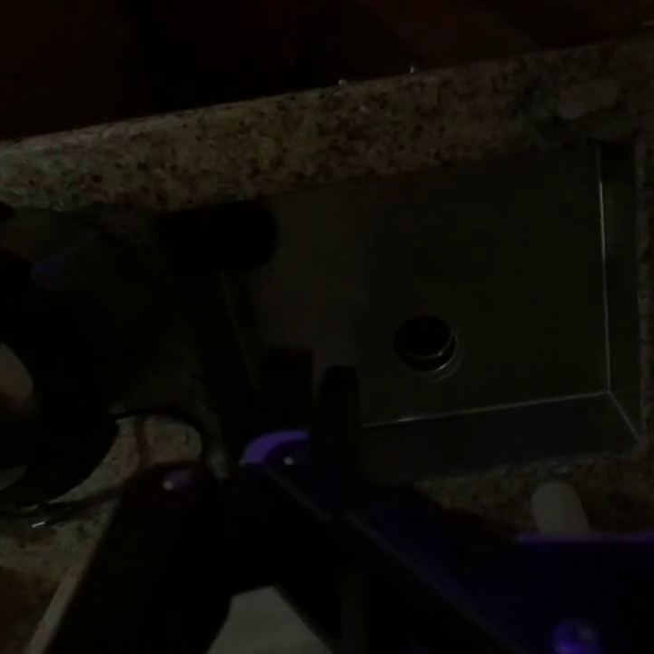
Q1. Tell me how wide the round dark drain at pixel (428,342) is.
A1. about 8.4 cm

Q2. Depth check: which is nearer the camera, the round dark drain at pixel (428,342) or the speckled stone counter at pixel (267,146)?
A2. the speckled stone counter

Q3. depth of the rectangular grey metal sink basin at pixel (522,245)
A3. about 87.3 cm

